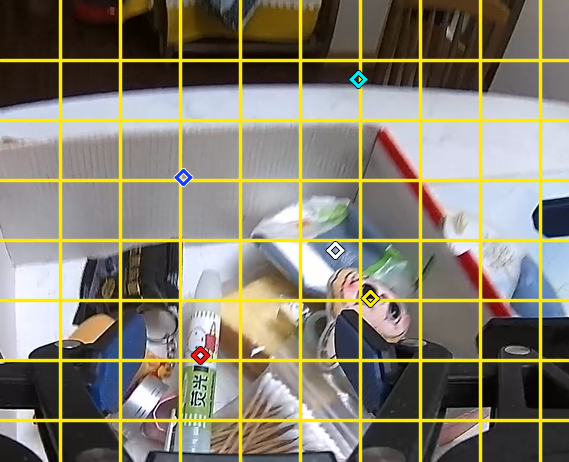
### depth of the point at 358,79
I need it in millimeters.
Roughly 2138 millimetres.

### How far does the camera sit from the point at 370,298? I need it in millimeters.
I'd say 250 millimetres.

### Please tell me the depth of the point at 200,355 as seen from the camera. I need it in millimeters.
It's 256 millimetres away.

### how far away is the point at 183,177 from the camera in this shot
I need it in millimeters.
It's 318 millimetres away.

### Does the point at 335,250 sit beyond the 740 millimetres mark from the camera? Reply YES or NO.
NO

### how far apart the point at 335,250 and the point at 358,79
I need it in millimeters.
My estimate is 1977 millimetres.

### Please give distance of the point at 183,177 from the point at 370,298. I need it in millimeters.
Around 151 millimetres, point to point.

